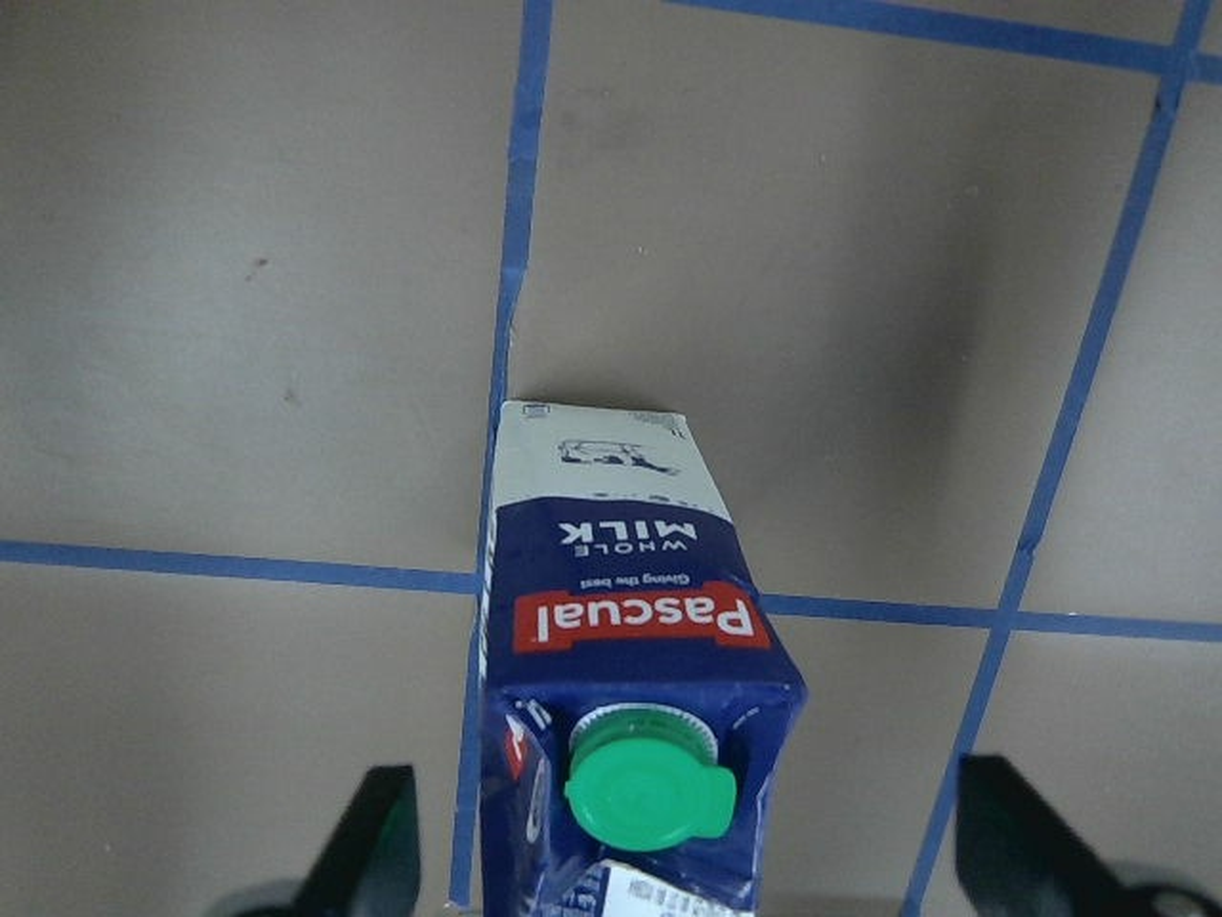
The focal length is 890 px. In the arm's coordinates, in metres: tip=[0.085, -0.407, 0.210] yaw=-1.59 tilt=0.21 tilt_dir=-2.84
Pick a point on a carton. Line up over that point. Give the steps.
Carton: at (632, 633)
Spot straight below the gripper: (659, 683)
Offset right in the image ≈ -0.004 m
Offset up in the image ≈ 0.005 m
Image right, in the arm's axes = (cos(yaw), sin(yaw)) = (cos(-1.59), sin(-1.59)) = (-0.019, -1.000)
Image up, in the arm's axes = (-sin(yaw), cos(yaw)) = (1.000, -0.019)
Move = offset right × image right + offset up × image up = -0.004 × (-0.019, -1.000) + 0.005 × (1.000, -0.019) = (0.005, 0.004) m
Target = tip + move = (0.085, -0.407) + (0.005, 0.004) = (0.090, -0.403) m
Length of the move = √(0.005² + 0.004²) = 0.006 m
Lined up to begin with (within 0.02 m)? 0.006 < 0.02, so yes
